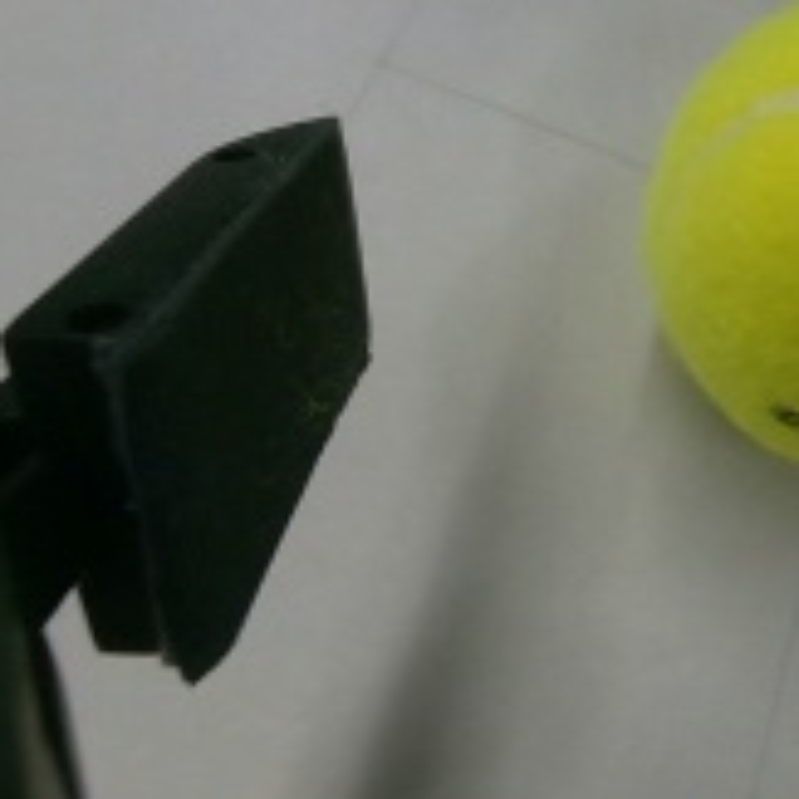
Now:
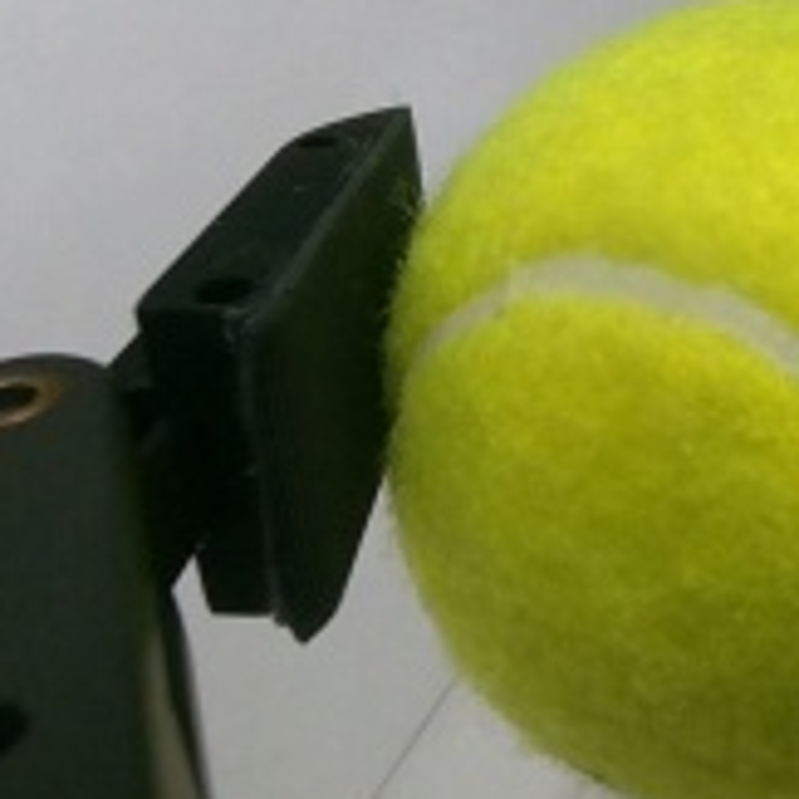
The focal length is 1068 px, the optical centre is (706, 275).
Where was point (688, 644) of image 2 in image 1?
moved
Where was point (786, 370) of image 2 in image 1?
moved
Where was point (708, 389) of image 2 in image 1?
moved
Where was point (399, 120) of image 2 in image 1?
on the gripper
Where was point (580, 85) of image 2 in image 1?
moved
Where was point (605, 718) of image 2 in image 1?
moved
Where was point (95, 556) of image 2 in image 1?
on the gripper
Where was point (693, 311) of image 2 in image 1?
moved
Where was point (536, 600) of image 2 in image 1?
moved
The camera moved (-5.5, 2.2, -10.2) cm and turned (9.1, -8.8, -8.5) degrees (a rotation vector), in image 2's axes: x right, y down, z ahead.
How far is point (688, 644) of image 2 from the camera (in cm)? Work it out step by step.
In image 1: it moved, so can't triangulate
Depth ≈ 7.4 cm
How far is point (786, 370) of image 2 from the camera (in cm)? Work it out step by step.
In image 1: it moved, so can't triangulate
Depth ≈ 6.9 cm
